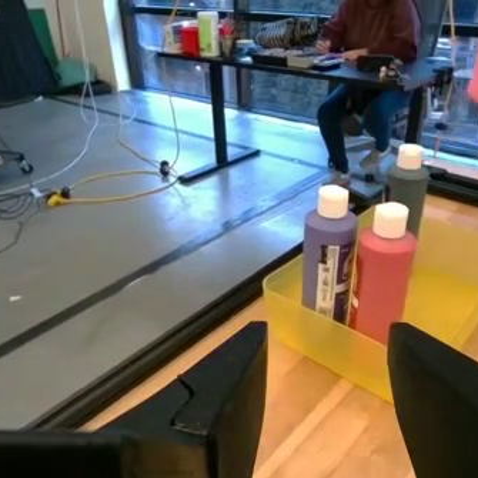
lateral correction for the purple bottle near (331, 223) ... right
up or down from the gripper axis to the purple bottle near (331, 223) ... down
